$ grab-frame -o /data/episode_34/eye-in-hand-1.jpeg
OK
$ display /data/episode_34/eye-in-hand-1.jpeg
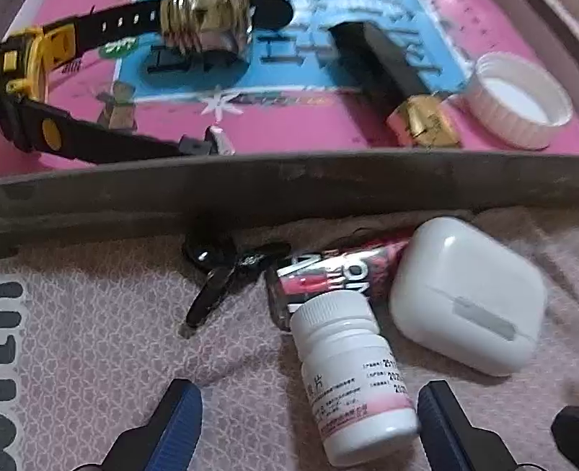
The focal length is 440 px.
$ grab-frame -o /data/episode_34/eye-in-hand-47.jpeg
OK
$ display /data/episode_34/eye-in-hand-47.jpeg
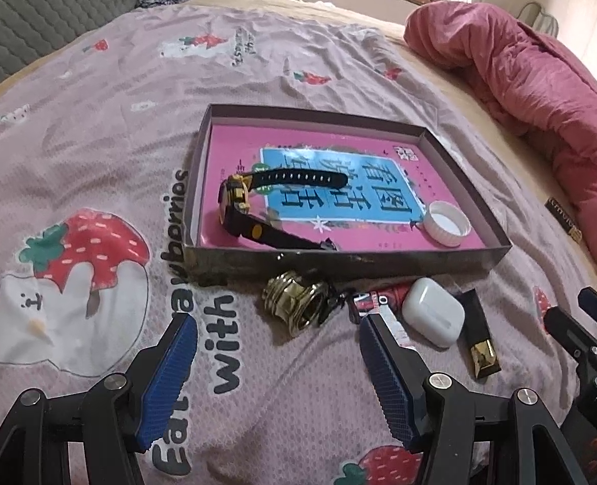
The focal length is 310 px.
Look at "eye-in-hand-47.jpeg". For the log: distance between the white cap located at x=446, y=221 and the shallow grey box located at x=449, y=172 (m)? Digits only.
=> 0.094
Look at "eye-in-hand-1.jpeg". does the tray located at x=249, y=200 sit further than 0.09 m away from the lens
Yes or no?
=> yes
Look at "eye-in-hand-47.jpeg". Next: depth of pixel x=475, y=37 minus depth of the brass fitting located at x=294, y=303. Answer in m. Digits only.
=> 0.461
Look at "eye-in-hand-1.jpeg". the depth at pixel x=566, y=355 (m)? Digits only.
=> 0.144
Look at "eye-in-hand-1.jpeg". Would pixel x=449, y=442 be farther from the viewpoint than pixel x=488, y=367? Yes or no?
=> no
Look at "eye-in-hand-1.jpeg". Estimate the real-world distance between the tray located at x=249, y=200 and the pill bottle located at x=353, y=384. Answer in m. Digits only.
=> 0.064
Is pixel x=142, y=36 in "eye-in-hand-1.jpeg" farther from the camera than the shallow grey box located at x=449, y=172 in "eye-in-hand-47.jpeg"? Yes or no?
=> no
